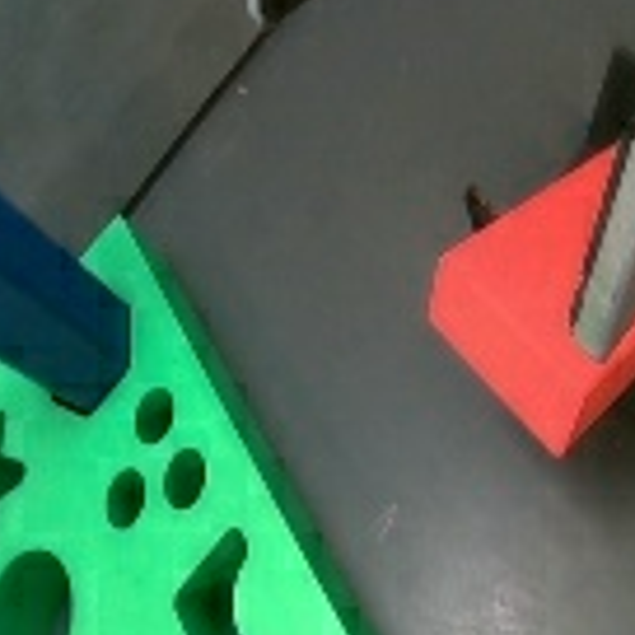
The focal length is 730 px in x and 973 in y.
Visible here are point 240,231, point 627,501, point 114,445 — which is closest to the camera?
point 627,501

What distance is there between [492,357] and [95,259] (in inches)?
9.55

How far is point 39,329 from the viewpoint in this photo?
332mm

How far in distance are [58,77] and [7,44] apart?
3.1 cm

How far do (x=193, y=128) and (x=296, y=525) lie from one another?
8.98 inches

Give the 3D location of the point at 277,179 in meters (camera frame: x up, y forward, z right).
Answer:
(0.063, 0.444, -0.023)

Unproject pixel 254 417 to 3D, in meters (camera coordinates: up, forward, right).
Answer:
(-0.040, 0.402, -0.033)

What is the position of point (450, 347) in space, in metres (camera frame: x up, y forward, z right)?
(-0.012, 0.372, 0.068)

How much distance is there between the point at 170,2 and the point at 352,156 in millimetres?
139

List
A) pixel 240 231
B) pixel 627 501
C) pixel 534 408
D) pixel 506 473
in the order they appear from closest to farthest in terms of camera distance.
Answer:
pixel 534 408
pixel 627 501
pixel 506 473
pixel 240 231

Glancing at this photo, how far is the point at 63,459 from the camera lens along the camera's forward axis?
377 millimetres

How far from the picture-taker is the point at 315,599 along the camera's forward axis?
0.308 m

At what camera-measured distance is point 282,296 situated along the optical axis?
1.372 ft

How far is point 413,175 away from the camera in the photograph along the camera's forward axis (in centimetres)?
41.0

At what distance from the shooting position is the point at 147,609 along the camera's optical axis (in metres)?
0.336

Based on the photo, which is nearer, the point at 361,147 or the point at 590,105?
the point at 590,105

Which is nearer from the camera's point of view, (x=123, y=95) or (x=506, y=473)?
(x=506, y=473)

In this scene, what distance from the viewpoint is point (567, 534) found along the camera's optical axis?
12.78 inches

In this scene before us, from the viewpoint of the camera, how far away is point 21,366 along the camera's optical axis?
0.340 meters

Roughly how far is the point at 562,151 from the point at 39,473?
297mm

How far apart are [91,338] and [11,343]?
37 millimetres

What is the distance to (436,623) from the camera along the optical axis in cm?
33.6

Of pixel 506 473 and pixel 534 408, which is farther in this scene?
pixel 506 473
